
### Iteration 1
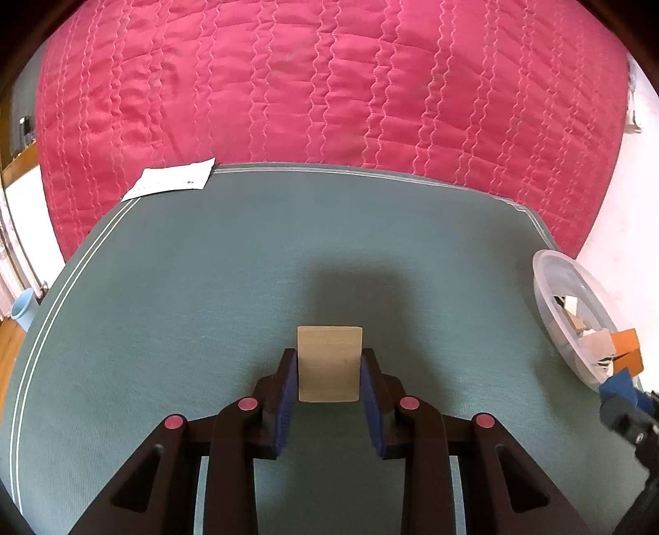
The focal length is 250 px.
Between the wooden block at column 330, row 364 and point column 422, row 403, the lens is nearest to point column 422, row 403.
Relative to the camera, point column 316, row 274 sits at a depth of 8.3 inches.
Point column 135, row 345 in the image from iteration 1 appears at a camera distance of 5.4 inches.

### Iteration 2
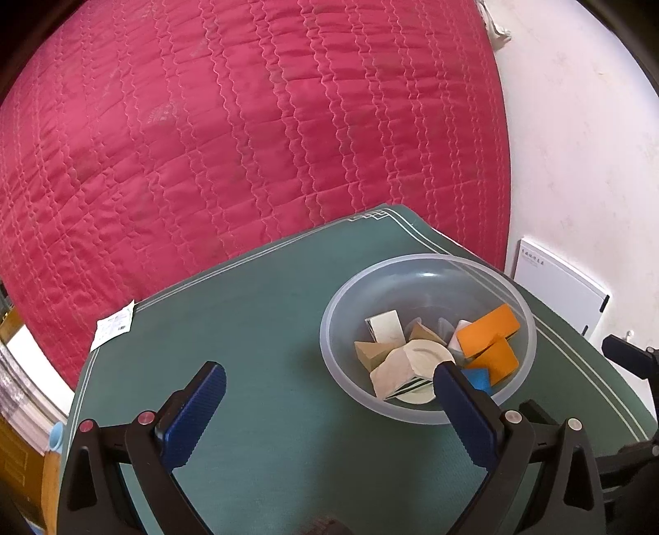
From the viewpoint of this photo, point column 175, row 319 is 15.3 inches away.
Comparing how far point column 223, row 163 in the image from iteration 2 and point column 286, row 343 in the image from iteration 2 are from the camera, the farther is point column 223, row 163 in the image from iteration 2.
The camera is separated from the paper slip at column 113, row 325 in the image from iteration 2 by 16.0 inches.
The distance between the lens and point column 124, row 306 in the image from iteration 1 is 6.2 inches.
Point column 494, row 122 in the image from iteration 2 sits 19.8 inches from the camera.
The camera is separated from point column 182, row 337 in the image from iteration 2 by 13.7 inches.
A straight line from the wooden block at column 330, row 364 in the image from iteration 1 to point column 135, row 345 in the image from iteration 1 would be 5.5 inches long.
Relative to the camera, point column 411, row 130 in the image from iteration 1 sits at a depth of 14.7 inches.
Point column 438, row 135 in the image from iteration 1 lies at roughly 14.9 inches from the camera.
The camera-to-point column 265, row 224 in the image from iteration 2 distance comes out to 19.9 inches.
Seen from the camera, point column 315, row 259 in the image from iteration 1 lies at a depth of 8.8 inches.
